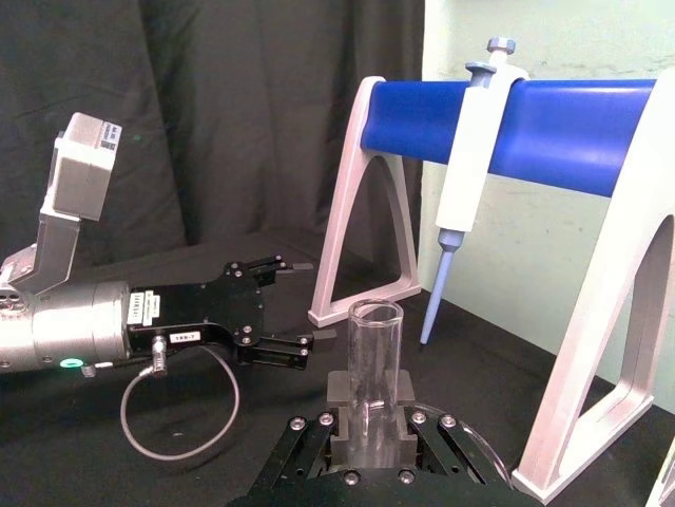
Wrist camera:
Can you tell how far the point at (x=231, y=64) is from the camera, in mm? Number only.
669
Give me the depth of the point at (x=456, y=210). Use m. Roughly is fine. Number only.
0.31
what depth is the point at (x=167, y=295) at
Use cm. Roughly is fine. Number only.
31
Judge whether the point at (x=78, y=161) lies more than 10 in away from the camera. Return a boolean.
false
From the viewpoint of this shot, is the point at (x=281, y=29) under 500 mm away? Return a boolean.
false
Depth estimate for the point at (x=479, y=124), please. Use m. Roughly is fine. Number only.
0.29
